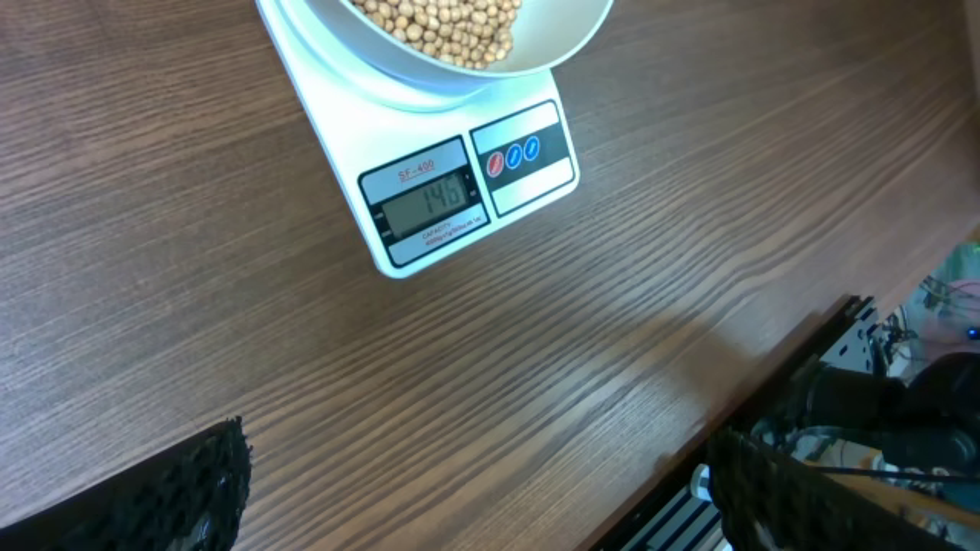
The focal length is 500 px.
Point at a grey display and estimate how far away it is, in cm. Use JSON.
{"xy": [420, 207], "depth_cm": 27.7}
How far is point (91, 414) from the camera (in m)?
0.22
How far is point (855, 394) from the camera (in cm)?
41.6
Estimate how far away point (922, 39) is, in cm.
60.5
